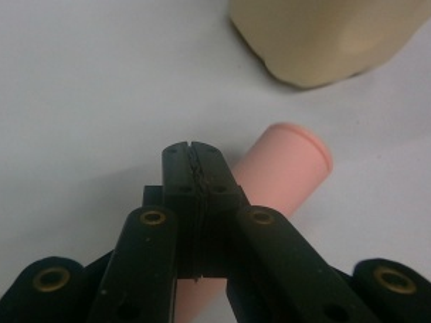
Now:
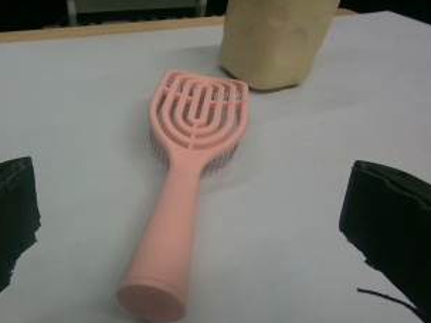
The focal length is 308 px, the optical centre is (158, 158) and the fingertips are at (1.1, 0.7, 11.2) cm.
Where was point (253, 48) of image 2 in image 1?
[299, 17]
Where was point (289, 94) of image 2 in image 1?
[351, 88]
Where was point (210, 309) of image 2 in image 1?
out of view
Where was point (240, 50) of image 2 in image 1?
[270, 12]
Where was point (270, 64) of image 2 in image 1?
[330, 51]
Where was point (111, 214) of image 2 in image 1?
out of view
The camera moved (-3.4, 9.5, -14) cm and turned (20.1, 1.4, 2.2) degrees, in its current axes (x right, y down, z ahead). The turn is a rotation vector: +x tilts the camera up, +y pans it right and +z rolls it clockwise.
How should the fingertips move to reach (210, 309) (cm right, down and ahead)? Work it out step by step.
Match in image 1: out of view, so can't triangulate
Depth by eye: about 15.5 cm
Right of the camera = (x - centre x) * depth / focal length = (210 - 158) * 15.5 / 308 = 2.6 cm
Down from the camera = (y - centre y) * depth / focal length = (309 - 158) * 15.5 / 308 = 7.6 cm
Offset = (right, down, depth) - fingertips = (2.6, 7.6, 15.5) - (1.1, 0.7, 11.2) = (1.5, 6.9, 4.3) cm
If I closed now, would that point be between the fingertips? no
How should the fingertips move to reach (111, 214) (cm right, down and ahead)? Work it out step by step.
Match in image 1: out of view, so can't triangulate
Depth by eye: about 19.5 cm
Right of the camera = (x - centre x) * depth / focal length = (111 - 158) * 19.5 / 308 = -3.0 cm
Down from the camera = (y - centre y) * depth / focal length = (214 - 158) * 19.5 / 308 = 3.5 cm
Offset = (right, down, depth) - fingertips = (-3.0, 3.5, 19.5) - (1.1, 0.7, 11.2) = (-4.1, 2.8, 8.3) cm
If I closed now, would that point be between the fingertips? no
